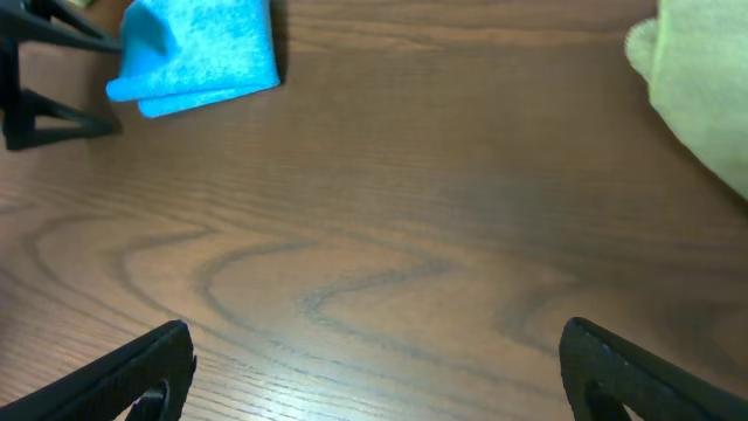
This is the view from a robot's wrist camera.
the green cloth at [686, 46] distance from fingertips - 28.8cm
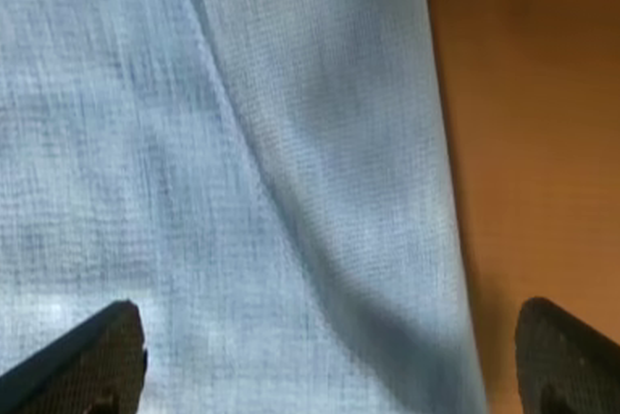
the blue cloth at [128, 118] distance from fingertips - 9.7cm
